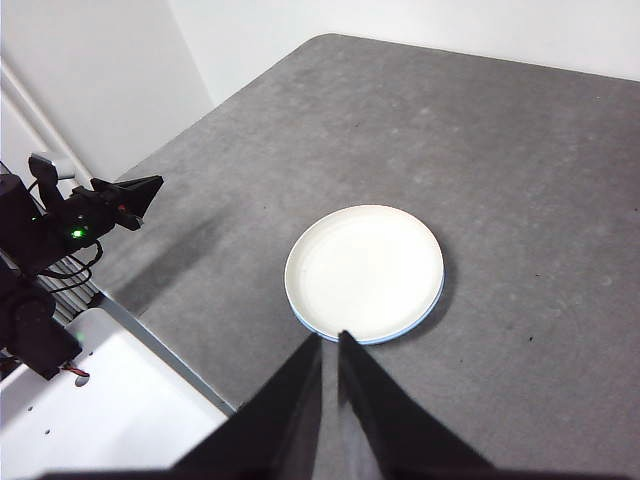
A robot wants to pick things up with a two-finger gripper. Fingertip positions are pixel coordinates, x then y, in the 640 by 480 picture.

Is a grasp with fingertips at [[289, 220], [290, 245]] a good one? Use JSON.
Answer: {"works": false, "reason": "misses"}

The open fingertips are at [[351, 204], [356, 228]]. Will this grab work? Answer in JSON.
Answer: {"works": true}

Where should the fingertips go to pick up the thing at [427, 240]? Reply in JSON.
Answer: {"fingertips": [[417, 253], [445, 245]]}

